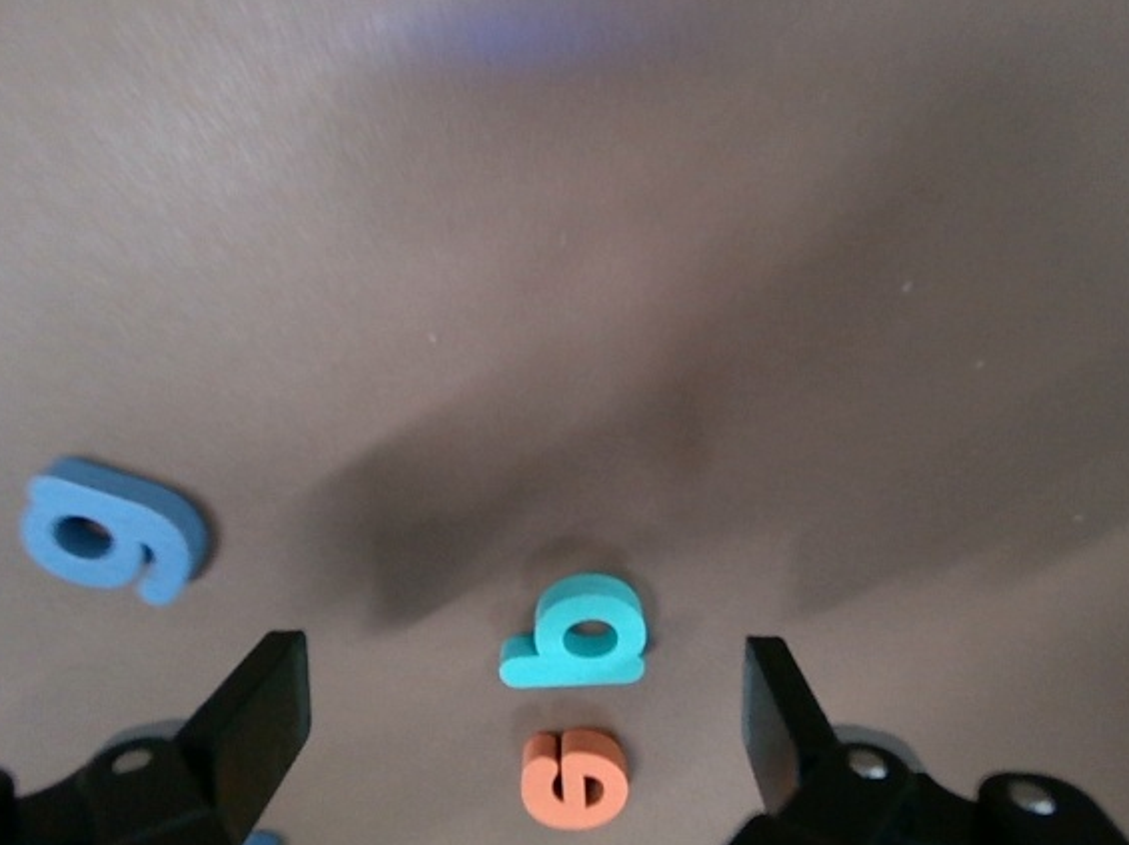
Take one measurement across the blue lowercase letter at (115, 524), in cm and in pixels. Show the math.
Actual span ≈ 2.5 cm
Opposite edges: (96, 588), (132, 474)
Apparent span = √((132 - 96)² + (588 - 474)²) = 120 px
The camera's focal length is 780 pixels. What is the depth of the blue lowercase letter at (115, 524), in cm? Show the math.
Distance from the camera = focal length × actual span / apparent span = 780 × 2.5 / 120 = 16.2 cm
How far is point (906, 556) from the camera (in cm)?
17.0
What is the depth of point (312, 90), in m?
0.132
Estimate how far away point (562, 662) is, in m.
0.167
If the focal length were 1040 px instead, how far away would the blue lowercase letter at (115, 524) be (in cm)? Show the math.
Distance from the camera = focal length × actual span / apparent span = 1040 × 2.5 / 120 = 21.7 cm
